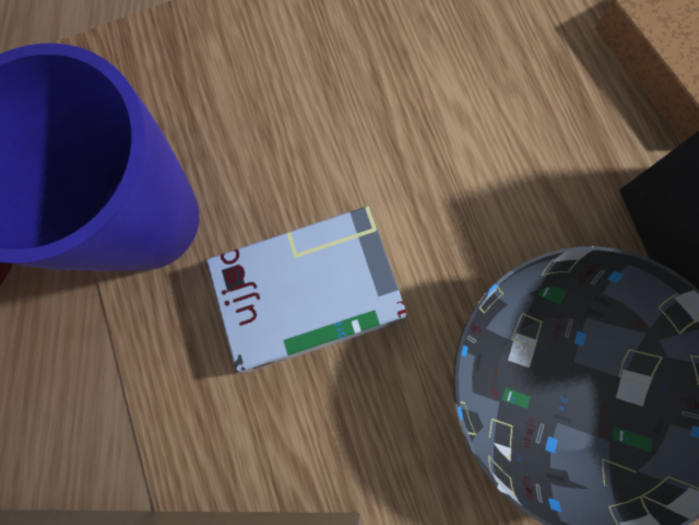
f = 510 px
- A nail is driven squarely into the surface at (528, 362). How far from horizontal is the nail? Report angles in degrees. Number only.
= 90
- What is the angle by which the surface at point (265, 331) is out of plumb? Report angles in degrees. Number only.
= 90
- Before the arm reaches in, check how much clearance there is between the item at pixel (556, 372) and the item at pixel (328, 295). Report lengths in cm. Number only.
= 2.7
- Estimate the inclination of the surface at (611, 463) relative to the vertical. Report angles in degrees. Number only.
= 47
